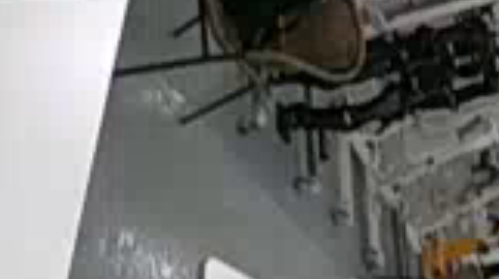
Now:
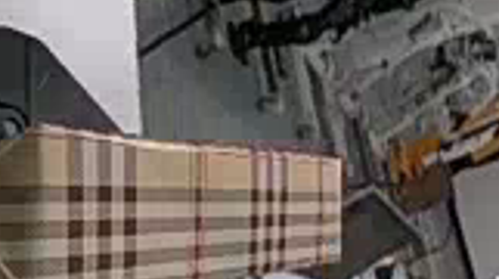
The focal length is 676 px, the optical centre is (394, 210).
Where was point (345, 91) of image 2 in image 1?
[388, 182]
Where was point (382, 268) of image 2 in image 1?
out of view
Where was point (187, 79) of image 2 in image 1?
[225, 150]
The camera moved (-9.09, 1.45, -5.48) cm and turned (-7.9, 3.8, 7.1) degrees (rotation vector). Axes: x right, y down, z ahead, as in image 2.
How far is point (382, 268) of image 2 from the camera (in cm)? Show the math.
Same point in image 1: out of view, so can't triangulate
Depth ~ 185.6 cm
